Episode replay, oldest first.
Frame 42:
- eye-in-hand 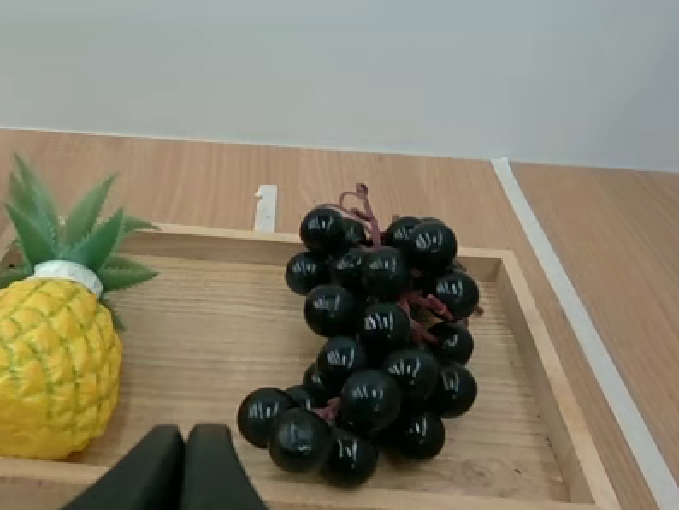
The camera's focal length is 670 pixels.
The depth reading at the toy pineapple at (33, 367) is 19.9 cm.
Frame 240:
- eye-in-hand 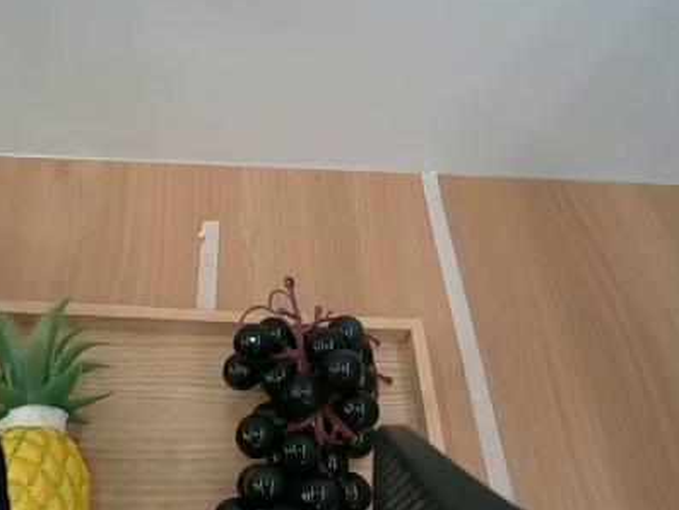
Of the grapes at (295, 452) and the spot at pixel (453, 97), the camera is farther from the spot at pixel (453, 97).
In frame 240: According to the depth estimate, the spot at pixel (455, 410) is 39.3 cm from the camera.
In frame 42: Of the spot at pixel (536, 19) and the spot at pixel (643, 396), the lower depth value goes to the spot at pixel (643, 396).
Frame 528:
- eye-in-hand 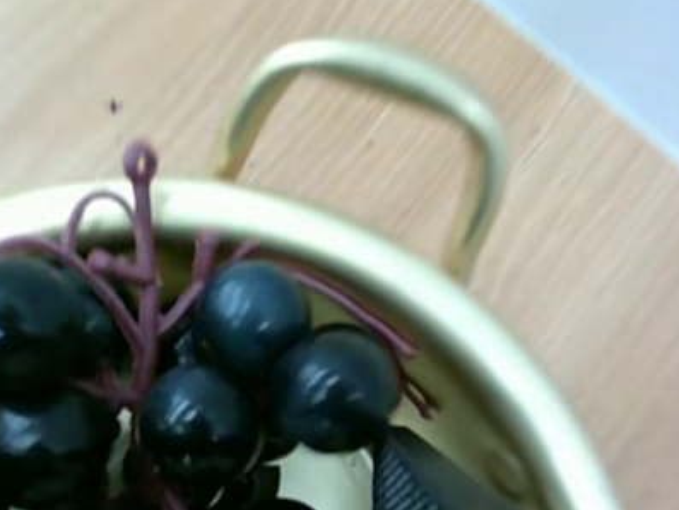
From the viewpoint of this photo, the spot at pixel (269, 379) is 10.6 cm away.
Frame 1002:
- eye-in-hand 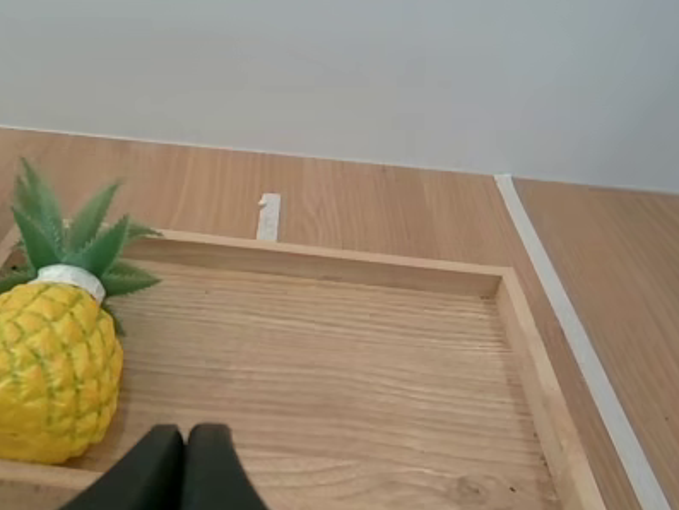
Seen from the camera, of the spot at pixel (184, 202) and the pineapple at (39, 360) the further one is the spot at pixel (184, 202).
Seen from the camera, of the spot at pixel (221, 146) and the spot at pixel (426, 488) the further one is the spot at pixel (221, 146).
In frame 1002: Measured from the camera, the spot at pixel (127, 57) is 43.7 cm away.
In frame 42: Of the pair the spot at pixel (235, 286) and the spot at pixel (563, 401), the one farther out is the spot at pixel (235, 286).
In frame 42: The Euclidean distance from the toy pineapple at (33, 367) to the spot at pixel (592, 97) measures 40.5 cm.
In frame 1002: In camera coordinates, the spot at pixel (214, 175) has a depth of 44.3 cm.
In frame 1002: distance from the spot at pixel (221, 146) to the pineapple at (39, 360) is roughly 29.6 cm
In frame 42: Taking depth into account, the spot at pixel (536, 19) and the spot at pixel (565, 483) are 30.0 cm apart.
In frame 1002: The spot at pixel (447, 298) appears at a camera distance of 35.1 cm.
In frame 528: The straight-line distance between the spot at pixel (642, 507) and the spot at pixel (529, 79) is 14.0 cm.
